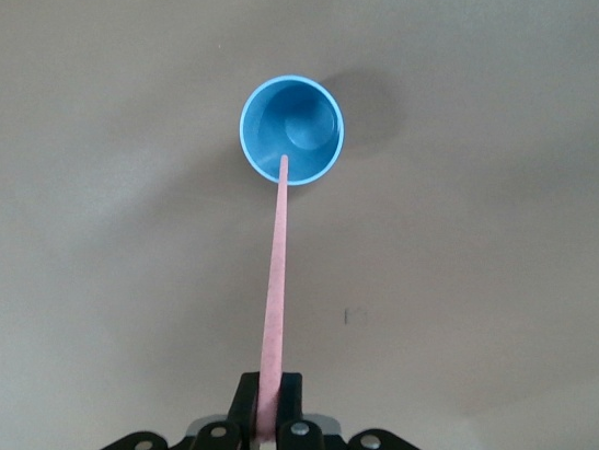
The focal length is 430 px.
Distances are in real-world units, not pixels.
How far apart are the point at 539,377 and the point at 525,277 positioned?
4.70 inches

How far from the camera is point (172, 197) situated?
1.493ft

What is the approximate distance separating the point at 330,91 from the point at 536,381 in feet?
1.232

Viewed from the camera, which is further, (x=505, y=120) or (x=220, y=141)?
(x=220, y=141)

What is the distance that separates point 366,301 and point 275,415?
0.330 metres

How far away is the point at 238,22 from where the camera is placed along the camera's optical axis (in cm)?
39.7

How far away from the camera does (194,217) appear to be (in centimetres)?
45.7

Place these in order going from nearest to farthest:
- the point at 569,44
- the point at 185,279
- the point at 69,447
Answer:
the point at 569,44, the point at 185,279, the point at 69,447

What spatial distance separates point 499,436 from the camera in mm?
476

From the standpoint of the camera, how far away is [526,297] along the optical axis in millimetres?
426

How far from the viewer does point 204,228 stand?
0.459m

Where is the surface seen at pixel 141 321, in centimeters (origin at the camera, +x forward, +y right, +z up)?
(50.6, -19.1, -11.7)

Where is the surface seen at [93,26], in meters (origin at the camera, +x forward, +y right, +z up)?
(0.419, -0.202, 0.194)

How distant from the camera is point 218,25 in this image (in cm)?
40.1

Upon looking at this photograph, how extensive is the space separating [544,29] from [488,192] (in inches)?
5.61

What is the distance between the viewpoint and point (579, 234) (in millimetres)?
400

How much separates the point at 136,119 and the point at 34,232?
195 mm

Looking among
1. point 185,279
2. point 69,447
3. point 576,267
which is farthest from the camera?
point 69,447

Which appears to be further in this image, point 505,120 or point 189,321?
point 189,321

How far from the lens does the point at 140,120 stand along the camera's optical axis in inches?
17.22

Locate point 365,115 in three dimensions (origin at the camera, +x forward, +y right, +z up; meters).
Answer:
(0.401, 0.061, 0.102)

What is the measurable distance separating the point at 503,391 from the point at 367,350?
155 millimetres

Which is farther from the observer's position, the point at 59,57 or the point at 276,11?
the point at 59,57
